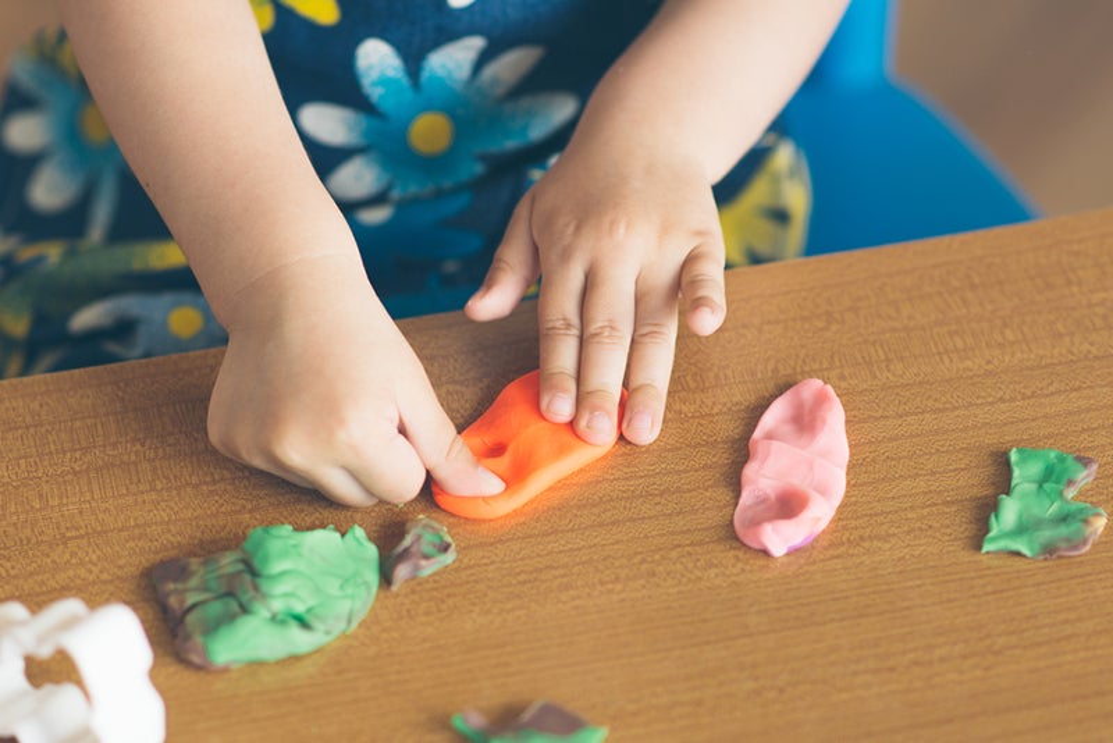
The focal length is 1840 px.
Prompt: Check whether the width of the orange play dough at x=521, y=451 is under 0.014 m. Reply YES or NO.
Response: NO

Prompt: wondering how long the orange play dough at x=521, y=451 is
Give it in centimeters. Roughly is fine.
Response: About 7 cm.

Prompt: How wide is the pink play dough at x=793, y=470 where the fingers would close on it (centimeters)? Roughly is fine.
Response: Just about 3 cm.

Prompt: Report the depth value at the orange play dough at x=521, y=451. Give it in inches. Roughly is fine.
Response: 24 in.

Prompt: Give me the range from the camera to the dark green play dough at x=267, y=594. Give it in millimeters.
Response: About 541 mm.

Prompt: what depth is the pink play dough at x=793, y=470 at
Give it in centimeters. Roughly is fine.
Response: Maybe 58 cm.

